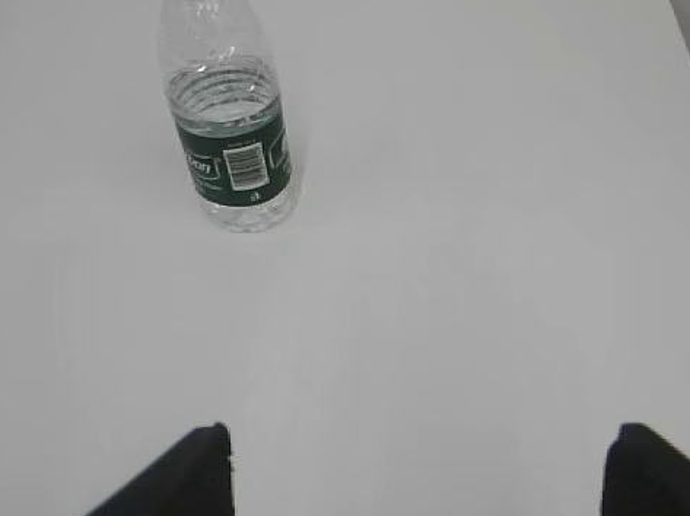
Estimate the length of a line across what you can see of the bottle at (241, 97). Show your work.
Real size ≈ 5.9 cm
Edges: (171, 112), (281, 89)
Apparent size = √((281 - 171)² + (112 - 89)²) = 112 px
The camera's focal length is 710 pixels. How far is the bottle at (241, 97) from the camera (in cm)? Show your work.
Distance = focal length × real size / apparent size = 710 × 5.9 / 112 = 37.4 cm
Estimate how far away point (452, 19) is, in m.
0.597
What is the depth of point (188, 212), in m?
0.460
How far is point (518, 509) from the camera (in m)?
0.346
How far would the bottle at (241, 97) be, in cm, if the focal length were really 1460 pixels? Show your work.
Distance = focal length × real size / apparent size = 1460 × 5.9 / 112 = 76.9 cm
